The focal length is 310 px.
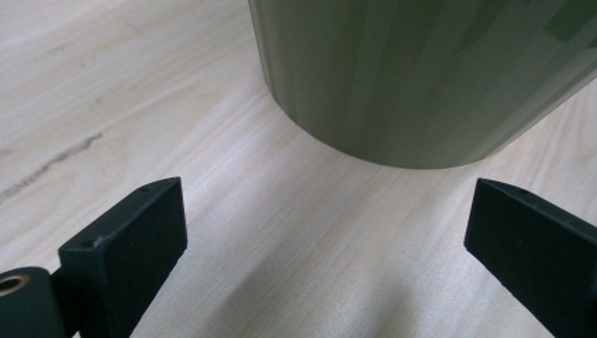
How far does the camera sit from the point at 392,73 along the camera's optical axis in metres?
0.099

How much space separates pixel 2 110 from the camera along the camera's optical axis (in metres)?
0.163

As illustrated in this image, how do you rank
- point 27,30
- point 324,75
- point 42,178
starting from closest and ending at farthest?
point 324,75 → point 42,178 → point 27,30

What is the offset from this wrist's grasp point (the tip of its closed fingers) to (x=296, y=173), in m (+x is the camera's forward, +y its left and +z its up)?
(0.034, 0.011, 0.000)

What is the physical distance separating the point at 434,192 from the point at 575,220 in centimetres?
7.8

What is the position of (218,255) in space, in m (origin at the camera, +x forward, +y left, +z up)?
(0.125, 0.033, -0.035)

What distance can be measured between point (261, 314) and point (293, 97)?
9.4 cm

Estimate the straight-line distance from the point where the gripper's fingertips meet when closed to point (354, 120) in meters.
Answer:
0.030

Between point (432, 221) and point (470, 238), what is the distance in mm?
47

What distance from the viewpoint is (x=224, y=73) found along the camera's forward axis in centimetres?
18.0

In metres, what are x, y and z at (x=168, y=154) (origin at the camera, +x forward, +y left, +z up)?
(0.150, 0.064, 0.007)

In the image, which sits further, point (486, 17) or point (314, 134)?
point (314, 134)

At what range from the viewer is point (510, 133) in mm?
126

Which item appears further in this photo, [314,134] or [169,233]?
[314,134]

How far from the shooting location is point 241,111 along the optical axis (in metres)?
0.165

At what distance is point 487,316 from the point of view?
0.380 feet

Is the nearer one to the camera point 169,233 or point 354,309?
point 169,233

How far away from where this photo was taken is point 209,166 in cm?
14.7

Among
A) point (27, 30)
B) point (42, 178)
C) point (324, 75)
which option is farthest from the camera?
point (27, 30)

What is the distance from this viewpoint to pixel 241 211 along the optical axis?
135 mm

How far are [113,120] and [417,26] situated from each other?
0.499 feet

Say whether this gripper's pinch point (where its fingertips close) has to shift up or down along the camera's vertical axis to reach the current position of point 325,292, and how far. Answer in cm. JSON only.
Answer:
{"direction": "down", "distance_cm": 4.6}

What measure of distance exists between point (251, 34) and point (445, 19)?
0.148m

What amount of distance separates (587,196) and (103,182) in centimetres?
22.7

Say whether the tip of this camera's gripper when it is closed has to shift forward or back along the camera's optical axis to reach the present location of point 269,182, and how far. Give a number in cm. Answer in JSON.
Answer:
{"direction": "forward", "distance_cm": 3.1}

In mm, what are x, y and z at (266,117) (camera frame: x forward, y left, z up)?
(163, 17, 28)

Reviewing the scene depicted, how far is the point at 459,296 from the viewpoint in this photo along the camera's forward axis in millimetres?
119
